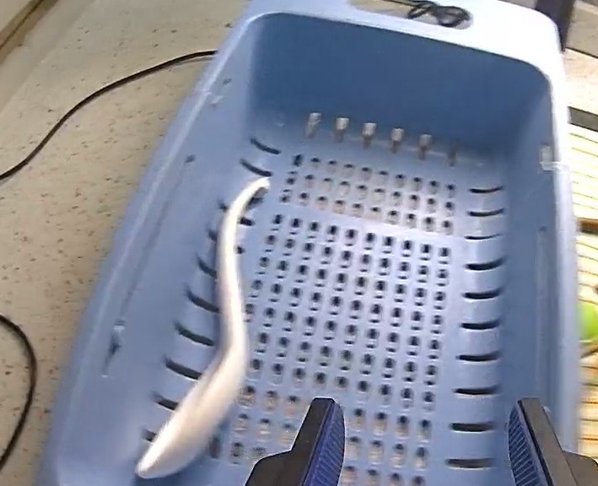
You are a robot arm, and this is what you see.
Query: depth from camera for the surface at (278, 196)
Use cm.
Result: Approx. 29.6 cm
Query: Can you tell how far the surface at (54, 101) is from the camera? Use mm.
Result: Approx. 345 mm
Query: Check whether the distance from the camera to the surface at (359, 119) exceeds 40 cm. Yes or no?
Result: No
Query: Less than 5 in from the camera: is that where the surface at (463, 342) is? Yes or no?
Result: No
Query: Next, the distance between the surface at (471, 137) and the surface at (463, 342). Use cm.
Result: Approx. 13.2 cm
